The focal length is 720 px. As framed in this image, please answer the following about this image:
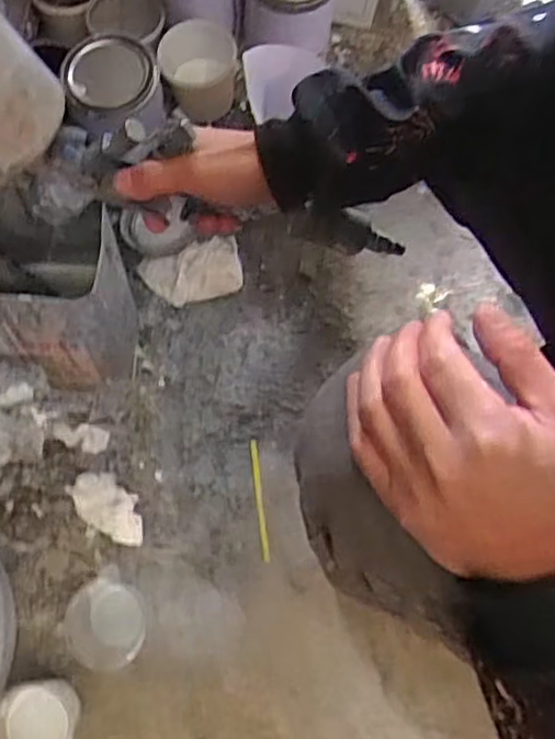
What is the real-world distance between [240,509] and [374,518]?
0.385m

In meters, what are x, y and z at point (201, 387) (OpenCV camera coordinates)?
(-0.083, 0.018, 0.775)

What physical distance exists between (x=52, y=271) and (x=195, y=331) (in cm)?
17.5

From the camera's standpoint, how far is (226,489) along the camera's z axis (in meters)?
0.750

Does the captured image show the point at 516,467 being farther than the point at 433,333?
No

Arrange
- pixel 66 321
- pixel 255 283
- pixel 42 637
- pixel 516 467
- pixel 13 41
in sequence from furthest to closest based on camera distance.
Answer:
1. pixel 255 283
2. pixel 42 637
3. pixel 66 321
4. pixel 13 41
5. pixel 516 467

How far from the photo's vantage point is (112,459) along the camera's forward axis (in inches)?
29.32

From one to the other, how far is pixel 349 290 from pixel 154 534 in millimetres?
333

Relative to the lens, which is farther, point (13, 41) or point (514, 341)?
point (13, 41)

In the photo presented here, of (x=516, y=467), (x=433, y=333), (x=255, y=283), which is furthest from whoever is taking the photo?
(x=255, y=283)

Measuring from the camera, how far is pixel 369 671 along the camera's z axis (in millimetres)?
717

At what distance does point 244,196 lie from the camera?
18.40 inches

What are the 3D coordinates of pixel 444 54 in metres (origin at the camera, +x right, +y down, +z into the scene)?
(0.107, -0.200, 0.441)

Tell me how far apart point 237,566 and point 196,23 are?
22.94 inches

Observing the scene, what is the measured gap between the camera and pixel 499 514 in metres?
0.307

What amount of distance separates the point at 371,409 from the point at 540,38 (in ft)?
0.865

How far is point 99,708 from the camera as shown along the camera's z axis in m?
0.690

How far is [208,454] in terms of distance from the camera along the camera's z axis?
756 mm

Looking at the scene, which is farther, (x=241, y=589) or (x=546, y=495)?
(x=241, y=589)

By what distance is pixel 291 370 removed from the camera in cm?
78.3

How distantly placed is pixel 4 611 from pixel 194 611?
17.5cm

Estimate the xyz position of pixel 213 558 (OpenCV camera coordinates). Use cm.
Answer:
(-6.4, 18.2, 72.7)

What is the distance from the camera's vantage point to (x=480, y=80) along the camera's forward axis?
1.416ft
